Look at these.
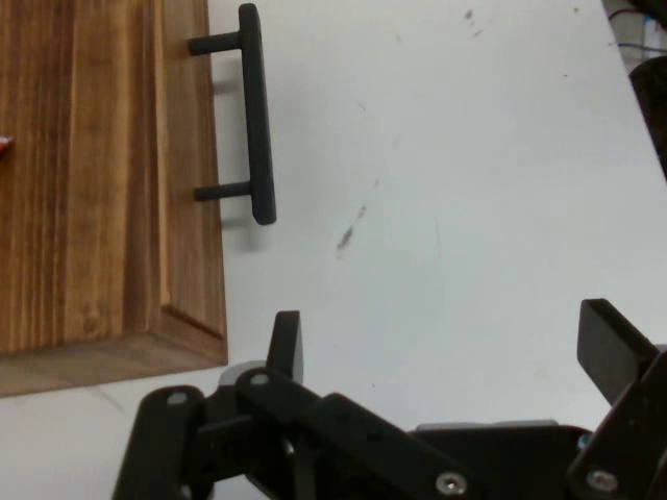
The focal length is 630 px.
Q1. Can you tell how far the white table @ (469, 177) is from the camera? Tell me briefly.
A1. Looks like 48.6 cm.

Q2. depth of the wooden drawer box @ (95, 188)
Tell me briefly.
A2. Close to 37.4 cm.

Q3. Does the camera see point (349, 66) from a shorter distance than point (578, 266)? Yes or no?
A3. No.

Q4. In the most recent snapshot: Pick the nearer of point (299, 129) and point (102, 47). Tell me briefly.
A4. Point (102, 47) is closer to the camera.

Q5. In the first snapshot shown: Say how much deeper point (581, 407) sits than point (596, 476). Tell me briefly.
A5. It's 32.8 cm farther away.

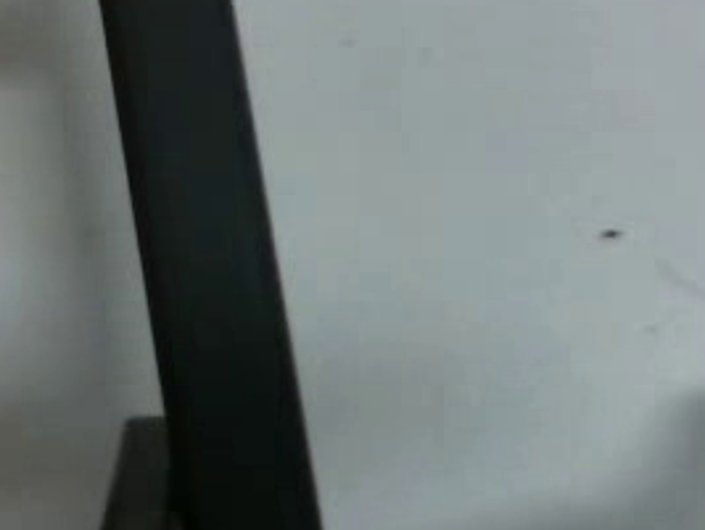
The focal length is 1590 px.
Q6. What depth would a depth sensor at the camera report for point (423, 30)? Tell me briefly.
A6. 24.6 cm from the camera.

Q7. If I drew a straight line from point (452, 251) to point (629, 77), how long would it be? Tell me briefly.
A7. Around 3.7 cm.

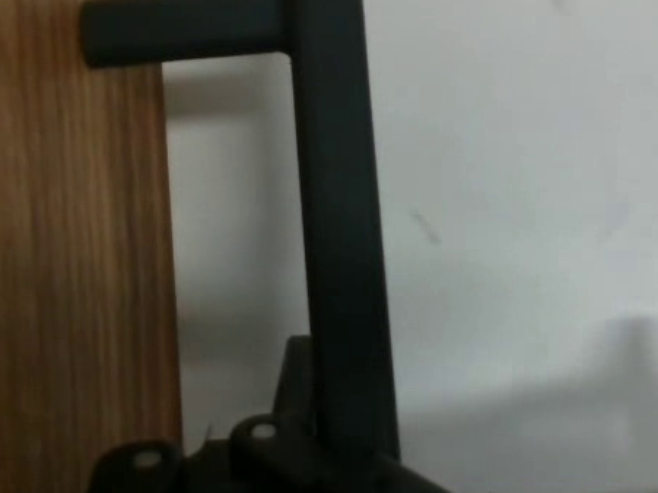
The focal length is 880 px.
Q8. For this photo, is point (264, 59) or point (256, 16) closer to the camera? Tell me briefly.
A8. It looks like point (256, 16) is nearer.

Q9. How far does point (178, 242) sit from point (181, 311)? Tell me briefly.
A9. Somewhere around 1.8 cm.

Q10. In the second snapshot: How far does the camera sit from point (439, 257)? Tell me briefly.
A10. It's 24.2 cm away.

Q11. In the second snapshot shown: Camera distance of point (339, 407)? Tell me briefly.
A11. It's roughly 24.0 cm from the lens.

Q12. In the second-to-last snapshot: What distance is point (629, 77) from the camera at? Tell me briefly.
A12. 24.3 cm.

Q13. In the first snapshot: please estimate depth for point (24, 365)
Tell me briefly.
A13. Maybe 38.2 cm.

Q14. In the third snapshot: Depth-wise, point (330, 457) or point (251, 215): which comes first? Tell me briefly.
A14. The nearer one is point (330, 457).

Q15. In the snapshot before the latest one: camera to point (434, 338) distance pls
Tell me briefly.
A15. 24.1 cm from the camera.

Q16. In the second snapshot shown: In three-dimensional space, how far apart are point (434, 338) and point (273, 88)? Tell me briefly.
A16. Approximately 4.6 cm.

